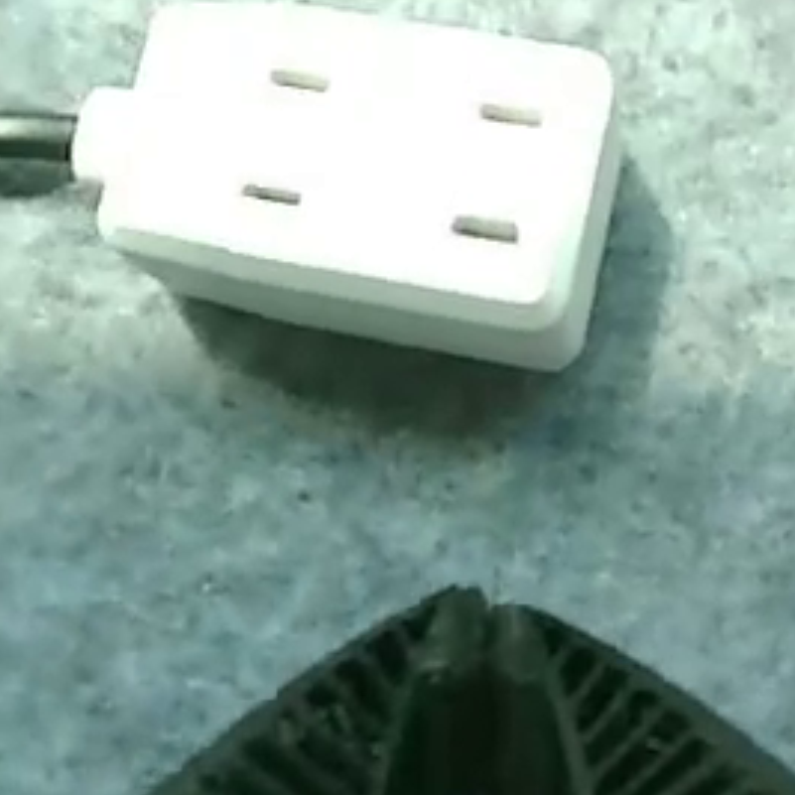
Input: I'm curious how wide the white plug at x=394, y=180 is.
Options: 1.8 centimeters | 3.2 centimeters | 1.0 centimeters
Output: 3.2 centimeters
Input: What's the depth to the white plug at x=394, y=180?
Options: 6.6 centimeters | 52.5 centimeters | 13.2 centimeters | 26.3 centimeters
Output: 13.2 centimeters
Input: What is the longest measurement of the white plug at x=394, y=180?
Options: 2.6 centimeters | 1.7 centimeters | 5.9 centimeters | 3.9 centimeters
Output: 5.9 centimeters
